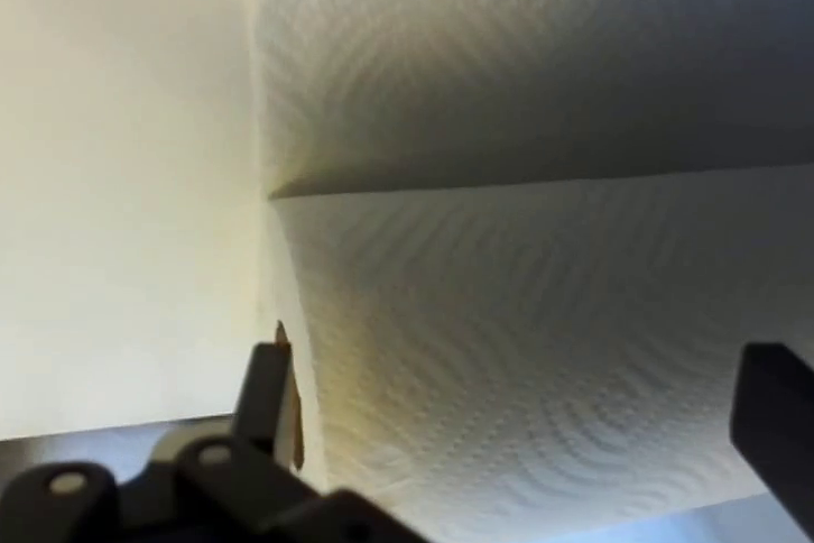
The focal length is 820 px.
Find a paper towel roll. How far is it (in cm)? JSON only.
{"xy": [523, 318], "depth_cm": 22.8}
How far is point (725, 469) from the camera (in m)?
0.254
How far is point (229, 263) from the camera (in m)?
0.278
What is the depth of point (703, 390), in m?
0.236
